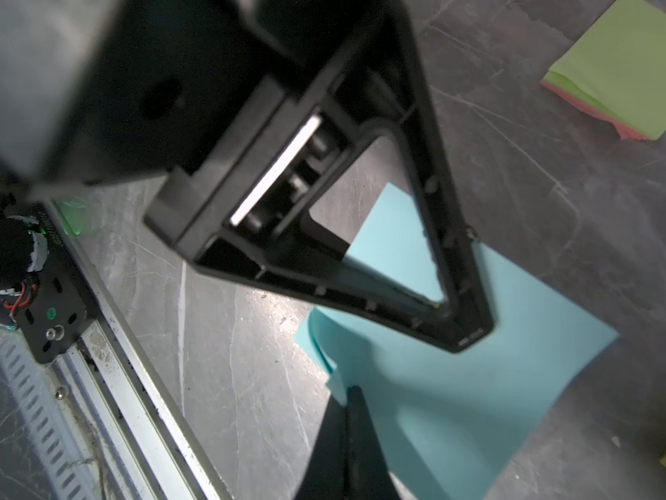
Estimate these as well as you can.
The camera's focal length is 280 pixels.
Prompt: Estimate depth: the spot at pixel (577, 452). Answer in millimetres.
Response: The depth is 171 millimetres.

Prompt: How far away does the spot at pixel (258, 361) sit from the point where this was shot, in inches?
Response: It's about 8.9 inches away.

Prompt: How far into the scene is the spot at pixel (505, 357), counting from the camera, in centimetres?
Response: I'd estimate 8.6 centimetres.

